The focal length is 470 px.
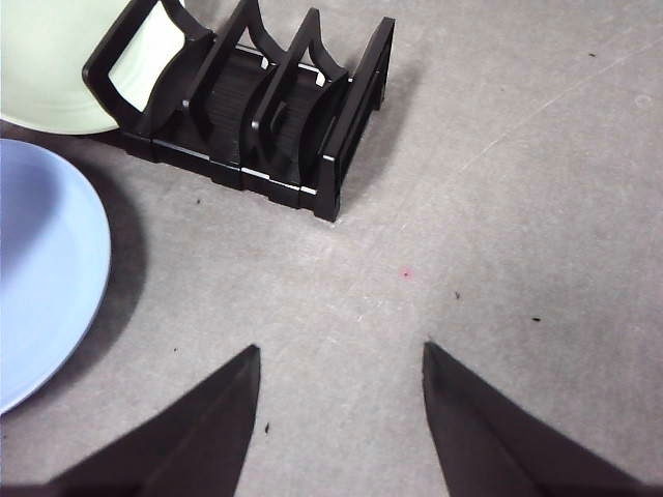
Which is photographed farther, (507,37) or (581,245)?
(507,37)

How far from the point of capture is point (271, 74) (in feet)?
1.116

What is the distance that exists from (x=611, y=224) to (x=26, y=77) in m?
0.420

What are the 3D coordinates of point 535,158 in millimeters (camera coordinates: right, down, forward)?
(152, -69, 364)

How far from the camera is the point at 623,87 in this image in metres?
0.393

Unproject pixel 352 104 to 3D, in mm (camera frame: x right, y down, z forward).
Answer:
(8, -87, 284)

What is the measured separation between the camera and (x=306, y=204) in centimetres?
33.7

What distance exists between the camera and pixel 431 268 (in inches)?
12.91

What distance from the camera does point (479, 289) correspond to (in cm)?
32.2

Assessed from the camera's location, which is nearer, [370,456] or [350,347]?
[370,456]

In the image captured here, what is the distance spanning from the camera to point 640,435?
28.7 cm

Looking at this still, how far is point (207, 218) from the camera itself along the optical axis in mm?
340

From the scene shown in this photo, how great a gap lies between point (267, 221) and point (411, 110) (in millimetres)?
150

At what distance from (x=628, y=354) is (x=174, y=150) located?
0.337 m

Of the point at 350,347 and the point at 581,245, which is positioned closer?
the point at 350,347

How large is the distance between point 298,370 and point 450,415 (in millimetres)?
213

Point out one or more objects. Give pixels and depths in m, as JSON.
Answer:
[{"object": "blue plate", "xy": [42, 269], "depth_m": 0.317}, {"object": "rack", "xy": [268, 115], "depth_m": 0.282}, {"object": "green plate", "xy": [53, 74], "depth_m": 0.323}]

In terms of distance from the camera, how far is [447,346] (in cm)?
30.7
